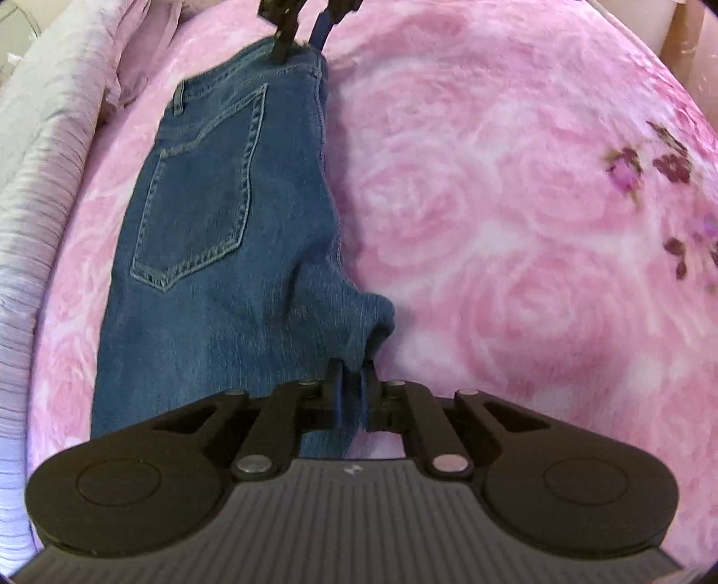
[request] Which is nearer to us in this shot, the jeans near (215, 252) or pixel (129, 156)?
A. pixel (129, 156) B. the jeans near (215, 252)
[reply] B.
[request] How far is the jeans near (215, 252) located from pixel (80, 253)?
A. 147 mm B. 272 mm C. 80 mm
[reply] B.
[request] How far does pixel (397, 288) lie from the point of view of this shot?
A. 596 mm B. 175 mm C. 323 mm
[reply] B.
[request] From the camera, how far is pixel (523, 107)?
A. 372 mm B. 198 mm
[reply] B.
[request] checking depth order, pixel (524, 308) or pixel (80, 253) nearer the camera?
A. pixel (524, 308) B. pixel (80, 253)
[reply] A.
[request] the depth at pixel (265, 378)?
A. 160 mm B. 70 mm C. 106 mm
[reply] A.
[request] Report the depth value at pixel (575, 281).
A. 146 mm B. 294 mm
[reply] A.
